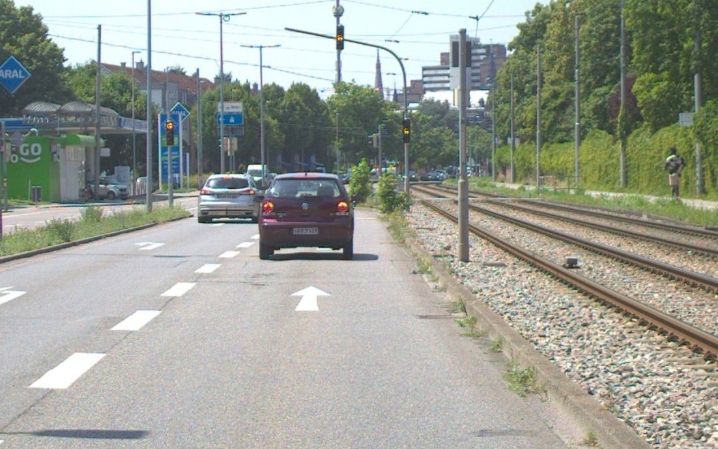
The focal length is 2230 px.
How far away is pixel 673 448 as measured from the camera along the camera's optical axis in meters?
11.4

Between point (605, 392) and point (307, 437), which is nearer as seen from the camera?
point (307, 437)

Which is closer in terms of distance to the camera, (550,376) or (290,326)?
(550,376)

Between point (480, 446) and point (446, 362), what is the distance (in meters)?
5.20

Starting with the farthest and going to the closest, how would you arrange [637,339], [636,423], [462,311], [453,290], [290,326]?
[453,290], [462,311], [290,326], [637,339], [636,423]

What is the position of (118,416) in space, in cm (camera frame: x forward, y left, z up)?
(1337, 144, -114)

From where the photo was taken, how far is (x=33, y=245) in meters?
38.8

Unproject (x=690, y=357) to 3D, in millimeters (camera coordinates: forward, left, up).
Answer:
(16698, -2473, -981)

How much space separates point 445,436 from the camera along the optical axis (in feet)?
41.1

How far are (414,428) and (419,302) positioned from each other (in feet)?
38.9

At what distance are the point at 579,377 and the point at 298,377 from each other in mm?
2150

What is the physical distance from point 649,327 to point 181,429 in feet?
26.0

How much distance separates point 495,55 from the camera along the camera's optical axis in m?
35.1

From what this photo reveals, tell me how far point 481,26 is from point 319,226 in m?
4.62

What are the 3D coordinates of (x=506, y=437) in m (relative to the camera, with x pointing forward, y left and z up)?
(12.27, -0.81, -1.16)

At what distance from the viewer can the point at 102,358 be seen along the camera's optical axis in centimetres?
1746

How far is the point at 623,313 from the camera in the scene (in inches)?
855

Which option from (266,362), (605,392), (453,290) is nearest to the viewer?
(605,392)

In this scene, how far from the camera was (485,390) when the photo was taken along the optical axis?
14961mm

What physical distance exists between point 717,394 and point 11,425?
15.0 feet

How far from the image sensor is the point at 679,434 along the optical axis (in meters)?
12.1

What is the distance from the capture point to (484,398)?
14415 mm

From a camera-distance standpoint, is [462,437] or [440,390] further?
[440,390]
